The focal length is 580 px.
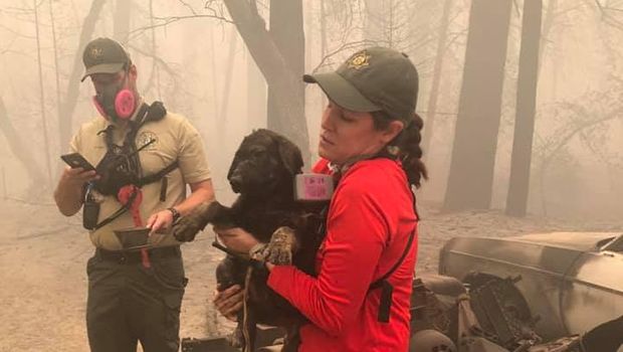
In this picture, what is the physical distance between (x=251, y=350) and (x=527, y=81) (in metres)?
12.9

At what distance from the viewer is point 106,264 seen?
345cm

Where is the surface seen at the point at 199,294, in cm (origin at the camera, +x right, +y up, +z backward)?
(-154, -163, -799)

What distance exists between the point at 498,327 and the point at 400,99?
2.88 metres

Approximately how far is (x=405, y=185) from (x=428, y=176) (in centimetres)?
25

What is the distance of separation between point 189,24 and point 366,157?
5325 centimetres

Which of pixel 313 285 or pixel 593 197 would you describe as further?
pixel 593 197

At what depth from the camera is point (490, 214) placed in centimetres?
1305

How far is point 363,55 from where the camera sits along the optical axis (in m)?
2.01

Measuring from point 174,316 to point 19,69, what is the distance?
40.2 meters

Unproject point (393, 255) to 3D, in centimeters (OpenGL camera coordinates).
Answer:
(26, -26, -187)

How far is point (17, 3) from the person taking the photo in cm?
3166

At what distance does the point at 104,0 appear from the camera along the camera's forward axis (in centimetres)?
1750

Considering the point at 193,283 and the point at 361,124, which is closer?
the point at 361,124

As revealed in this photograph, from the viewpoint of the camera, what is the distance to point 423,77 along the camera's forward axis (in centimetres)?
2009

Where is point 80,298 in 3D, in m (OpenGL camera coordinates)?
(-3.27, -1.73, -8.23)

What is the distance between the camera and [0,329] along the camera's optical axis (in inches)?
273

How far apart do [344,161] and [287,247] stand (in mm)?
360

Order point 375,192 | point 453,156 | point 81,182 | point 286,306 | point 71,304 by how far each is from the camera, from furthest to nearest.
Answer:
point 453,156, point 71,304, point 81,182, point 286,306, point 375,192

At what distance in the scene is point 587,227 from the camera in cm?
1185

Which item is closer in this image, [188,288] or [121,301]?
[121,301]

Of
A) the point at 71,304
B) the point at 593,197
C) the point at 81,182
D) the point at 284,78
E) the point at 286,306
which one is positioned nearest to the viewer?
the point at 286,306

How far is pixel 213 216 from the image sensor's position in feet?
8.00
